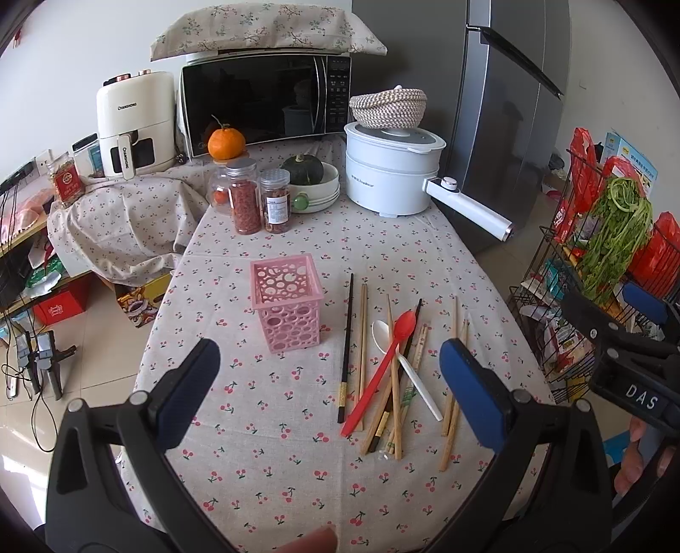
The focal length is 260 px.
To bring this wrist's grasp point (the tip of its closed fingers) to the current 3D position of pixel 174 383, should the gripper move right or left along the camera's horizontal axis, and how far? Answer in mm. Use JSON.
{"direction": "left", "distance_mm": 52}

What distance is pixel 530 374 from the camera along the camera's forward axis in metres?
0.28

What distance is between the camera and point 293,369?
31.0 cm

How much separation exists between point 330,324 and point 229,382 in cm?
16.2

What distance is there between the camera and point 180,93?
0.44m

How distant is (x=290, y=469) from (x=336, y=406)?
3.69 inches

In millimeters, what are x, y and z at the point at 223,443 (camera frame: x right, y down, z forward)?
(-118, 197, 227)

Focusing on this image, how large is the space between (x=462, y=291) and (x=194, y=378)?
44.1 centimetres

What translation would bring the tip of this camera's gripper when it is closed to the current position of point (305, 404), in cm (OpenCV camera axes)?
(-2.7, 12.5, 14.4)

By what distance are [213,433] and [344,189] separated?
617 mm

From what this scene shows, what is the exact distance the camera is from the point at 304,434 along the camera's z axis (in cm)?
24.6

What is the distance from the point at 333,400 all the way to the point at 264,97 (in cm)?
65.6

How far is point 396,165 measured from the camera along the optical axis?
1.580ft

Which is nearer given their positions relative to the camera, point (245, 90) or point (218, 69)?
point (218, 69)

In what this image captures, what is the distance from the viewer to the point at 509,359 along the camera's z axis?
302 mm

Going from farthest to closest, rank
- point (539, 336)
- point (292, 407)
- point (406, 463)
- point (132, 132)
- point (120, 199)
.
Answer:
point (120, 199) → point (132, 132) → point (539, 336) → point (292, 407) → point (406, 463)

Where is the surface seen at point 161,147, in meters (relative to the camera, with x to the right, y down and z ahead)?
(-0.446, -0.320, 0.542)

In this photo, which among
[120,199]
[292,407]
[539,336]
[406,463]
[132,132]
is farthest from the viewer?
[120,199]

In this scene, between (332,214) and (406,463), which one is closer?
(406,463)

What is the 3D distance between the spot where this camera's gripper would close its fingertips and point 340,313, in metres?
0.25

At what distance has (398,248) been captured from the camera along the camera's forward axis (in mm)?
502

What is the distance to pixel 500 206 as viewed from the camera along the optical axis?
2.663 ft

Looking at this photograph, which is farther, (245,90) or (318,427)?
(245,90)

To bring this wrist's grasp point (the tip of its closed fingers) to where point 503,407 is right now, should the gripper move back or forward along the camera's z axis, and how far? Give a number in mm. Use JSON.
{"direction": "back", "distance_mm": 71}

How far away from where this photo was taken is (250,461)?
215mm

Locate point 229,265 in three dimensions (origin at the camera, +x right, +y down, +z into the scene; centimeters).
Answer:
(-17.7, -0.3, 44.5)

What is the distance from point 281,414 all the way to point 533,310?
1.807ft
